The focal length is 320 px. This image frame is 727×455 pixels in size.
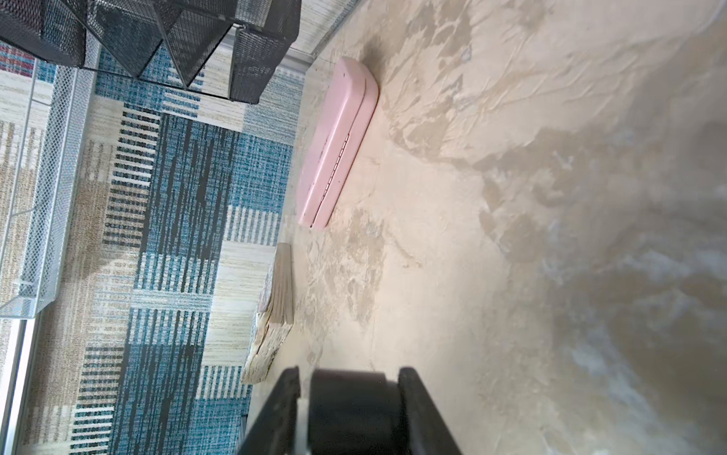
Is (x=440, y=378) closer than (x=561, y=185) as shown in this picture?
No

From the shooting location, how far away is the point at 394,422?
0.08 m

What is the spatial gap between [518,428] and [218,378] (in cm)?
71.3

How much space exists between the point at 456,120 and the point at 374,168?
0.10 metres

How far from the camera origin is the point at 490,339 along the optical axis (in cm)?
13.8

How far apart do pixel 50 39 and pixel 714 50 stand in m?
0.56

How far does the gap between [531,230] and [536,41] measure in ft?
0.25

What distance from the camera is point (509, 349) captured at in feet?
0.42

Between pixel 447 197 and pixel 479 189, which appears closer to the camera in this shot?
pixel 479 189

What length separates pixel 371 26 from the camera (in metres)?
0.31

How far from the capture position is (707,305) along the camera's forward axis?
83 millimetres

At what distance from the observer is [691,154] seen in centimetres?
8.7

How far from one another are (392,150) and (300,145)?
342 mm

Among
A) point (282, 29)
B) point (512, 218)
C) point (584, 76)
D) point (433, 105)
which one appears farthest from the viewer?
point (282, 29)

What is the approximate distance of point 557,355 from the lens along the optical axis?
113 millimetres

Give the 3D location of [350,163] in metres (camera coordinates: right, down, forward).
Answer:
(-0.013, -0.058, 0.302)

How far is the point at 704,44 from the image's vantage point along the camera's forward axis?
0.284 feet

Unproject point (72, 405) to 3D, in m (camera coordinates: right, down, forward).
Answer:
(-0.545, 0.310, 0.583)

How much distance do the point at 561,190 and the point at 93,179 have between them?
0.70m

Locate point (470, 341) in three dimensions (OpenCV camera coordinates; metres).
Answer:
(0.048, 0.048, 0.148)

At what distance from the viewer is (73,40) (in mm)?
393

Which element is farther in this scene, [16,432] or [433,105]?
[16,432]

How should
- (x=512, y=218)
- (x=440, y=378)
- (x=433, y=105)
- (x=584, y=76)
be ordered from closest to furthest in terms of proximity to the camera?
(x=584, y=76) < (x=512, y=218) < (x=440, y=378) < (x=433, y=105)
